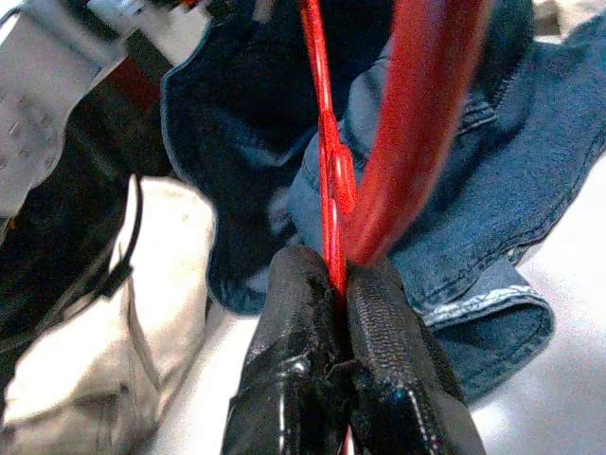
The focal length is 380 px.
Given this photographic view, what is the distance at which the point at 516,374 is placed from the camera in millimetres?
167

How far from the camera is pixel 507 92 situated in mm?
253

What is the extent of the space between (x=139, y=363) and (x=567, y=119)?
1.331 ft

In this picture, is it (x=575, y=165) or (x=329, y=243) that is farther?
(x=575, y=165)

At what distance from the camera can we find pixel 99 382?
348 mm

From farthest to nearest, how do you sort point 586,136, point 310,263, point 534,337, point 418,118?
point 586,136 → point 534,337 → point 310,263 → point 418,118

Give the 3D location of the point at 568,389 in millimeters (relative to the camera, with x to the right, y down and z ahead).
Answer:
(105, 64, 153)

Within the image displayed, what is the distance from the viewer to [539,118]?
0.254m

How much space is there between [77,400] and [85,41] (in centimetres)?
29.3

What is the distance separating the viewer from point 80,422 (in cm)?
32.5

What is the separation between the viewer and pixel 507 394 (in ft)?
0.540

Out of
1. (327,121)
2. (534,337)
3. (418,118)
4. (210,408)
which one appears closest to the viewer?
(418,118)

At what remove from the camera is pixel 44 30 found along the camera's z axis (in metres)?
0.178

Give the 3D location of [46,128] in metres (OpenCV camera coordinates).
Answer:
(-0.130, -0.050, 0.194)

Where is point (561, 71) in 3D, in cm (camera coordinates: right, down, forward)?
(17.5, -10.5, 26.0)

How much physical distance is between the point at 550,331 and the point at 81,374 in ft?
1.192

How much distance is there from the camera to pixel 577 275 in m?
0.179

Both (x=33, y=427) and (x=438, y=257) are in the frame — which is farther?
(x=33, y=427)

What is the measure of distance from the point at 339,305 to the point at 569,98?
0.858 ft

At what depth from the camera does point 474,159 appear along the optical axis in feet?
0.817

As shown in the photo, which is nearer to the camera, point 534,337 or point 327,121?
point 327,121

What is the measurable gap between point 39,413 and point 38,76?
27.8 cm

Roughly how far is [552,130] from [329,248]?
9.10 inches
